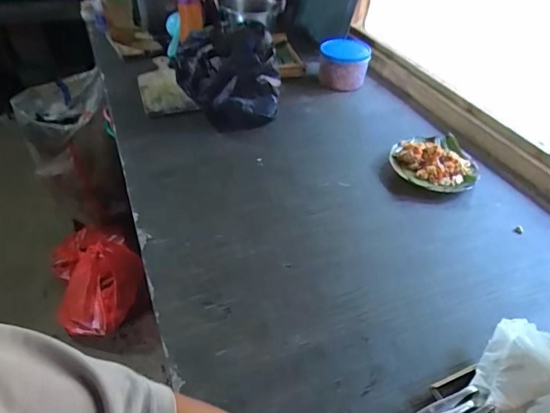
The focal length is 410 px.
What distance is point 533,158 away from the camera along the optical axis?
800mm

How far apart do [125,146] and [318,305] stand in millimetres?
600

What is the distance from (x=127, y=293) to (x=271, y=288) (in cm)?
110.5

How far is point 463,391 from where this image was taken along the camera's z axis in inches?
20.22

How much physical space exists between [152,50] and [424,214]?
102.4cm

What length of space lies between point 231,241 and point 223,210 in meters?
0.093

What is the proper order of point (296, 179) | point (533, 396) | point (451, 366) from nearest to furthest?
1. point (533, 396)
2. point (451, 366)
3. point (296, 179)

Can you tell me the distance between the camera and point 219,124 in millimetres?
1033

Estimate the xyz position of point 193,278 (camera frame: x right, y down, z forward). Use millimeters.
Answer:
(-128, 113, 639)

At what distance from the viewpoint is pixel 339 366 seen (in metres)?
0.554

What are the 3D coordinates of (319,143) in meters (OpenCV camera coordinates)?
(0.104, -0.149, 0.958)

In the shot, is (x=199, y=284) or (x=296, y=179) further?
(x=296, y=179)

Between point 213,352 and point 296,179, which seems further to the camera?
point 296,179

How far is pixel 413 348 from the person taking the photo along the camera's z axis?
22.79 inches

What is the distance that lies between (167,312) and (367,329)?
0.297 metres

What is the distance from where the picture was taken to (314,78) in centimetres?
114.7

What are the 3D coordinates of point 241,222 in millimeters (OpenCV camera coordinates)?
(-61, 29, 743)

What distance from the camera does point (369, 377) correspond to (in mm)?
544

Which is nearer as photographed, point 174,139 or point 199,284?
point 199,284

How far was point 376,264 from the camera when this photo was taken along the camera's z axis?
69.7 cm

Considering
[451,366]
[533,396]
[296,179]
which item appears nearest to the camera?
[533,396]

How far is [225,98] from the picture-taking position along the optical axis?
955 millimetres

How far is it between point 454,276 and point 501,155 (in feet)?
1.116
